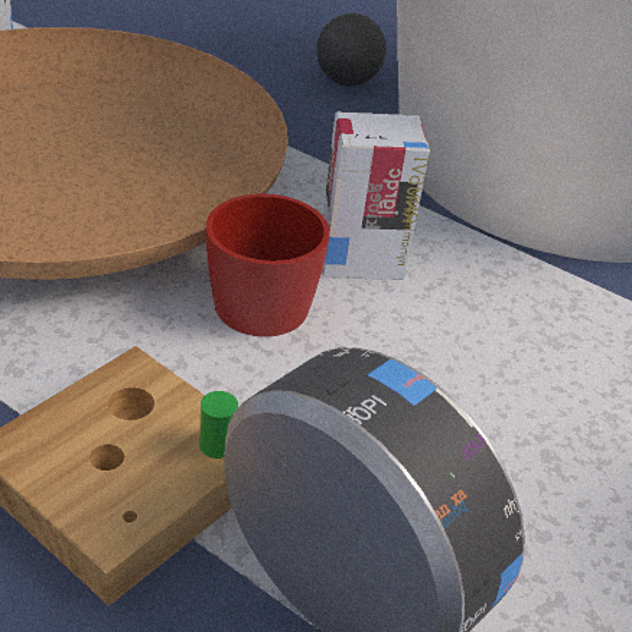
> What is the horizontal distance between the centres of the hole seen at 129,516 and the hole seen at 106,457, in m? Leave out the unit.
0.025
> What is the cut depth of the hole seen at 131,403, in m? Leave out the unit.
0.011
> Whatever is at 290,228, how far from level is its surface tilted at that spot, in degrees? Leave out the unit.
85
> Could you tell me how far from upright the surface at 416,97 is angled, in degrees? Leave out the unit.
10
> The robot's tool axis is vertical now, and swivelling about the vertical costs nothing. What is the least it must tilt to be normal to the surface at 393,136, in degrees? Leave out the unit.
0
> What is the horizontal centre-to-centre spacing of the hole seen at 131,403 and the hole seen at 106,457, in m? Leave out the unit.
0.025
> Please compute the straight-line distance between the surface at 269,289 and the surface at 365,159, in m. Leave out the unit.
0.066
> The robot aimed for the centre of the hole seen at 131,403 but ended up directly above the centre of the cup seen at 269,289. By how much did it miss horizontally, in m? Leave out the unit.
0.090
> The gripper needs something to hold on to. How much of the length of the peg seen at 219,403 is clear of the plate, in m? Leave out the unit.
0.019
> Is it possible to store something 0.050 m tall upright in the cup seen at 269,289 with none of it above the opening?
no
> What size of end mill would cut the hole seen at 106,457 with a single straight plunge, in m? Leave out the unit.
0.011
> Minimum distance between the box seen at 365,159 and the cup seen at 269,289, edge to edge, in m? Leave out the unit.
0.010
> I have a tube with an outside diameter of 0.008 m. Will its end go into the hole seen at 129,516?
no
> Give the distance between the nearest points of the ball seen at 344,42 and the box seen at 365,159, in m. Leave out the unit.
0.143
